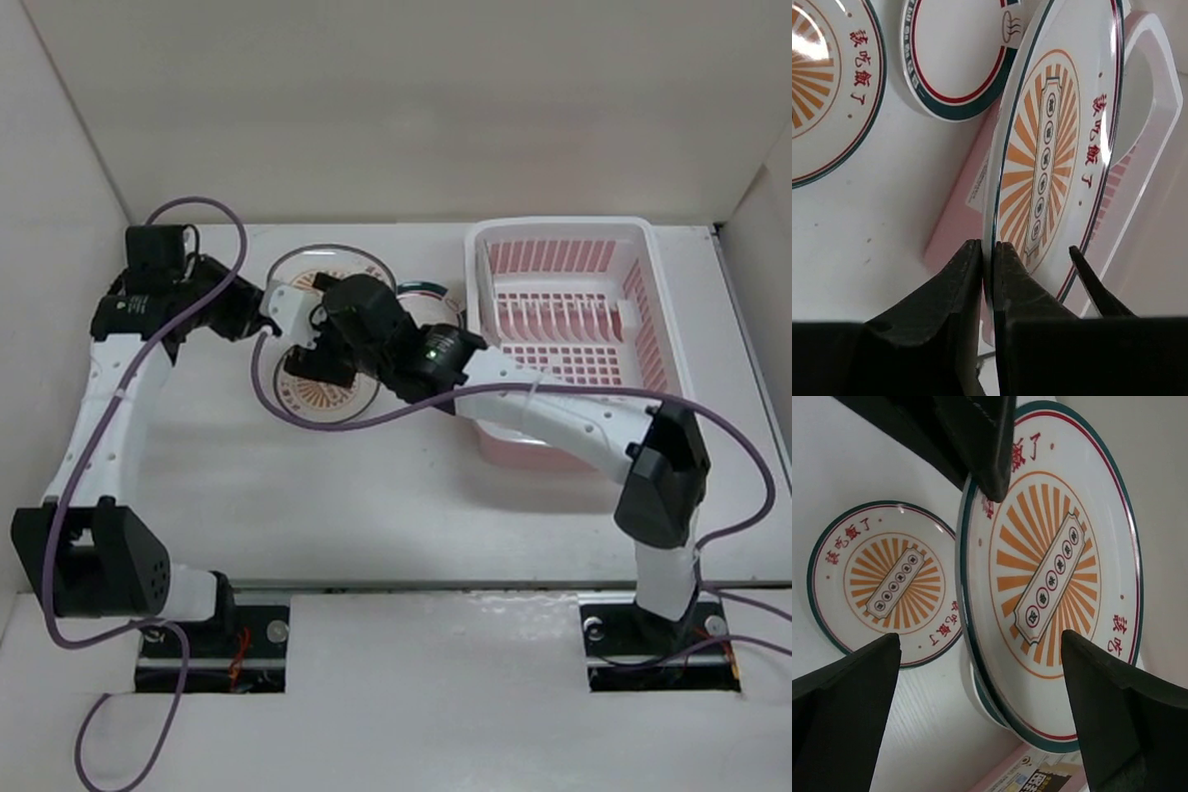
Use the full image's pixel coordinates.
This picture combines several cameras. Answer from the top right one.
The sunburst plate at (1057, 157) vs the green-rimmed plate at (961, 32), which is nearer the lens?
[a] the sunburst plate
[b] the green-rimmed plate
=> [a] the sunburst plate
The pink dish rack at (1164, 115) vs the spot at (932, 299), which is nearer the lens?
[a] the spot at (932, 299)
[b] the pink dish rack at (1164, 115)
=> [a] the spot at (932, 299)
The spot at (894, 42) vs the spot at (918, 332), which is nearer the lens?
[a] the spot at (918, 332)
[b] the spot at (894, 42)
=> [a] the spot at (918, 332)
The spot at (848, 132) vs the spot at (1153, 183), which is nearer the lens?
[a] the spot at (848, 132)
[b] the spot at (1153, 183)
=> [a] the spot at (848, 132)
The spot at (952, 332) vs the spot at (861, 100), which is nearer the lens?
[a] the spot at (861, 100)
[b] the spot at (952, 332)
=> [b] the spot at (952, 332)
